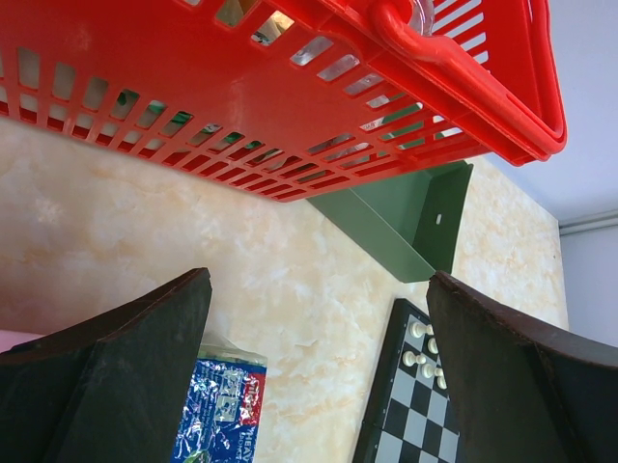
Measured along the approach axis, the fingertips are short of the red basket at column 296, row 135 by 109 mm.
To grasp the board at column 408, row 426, the jaws have to slide right.
Measured sideways from the fingers, the position of the green tray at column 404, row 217 is 115 mm right.
Ignoring sideways offset, the board is ahead of the fingertips along the approach axis by 18 mm.
Measured left/right from the fingertips, the red basket sits 12 mm left.
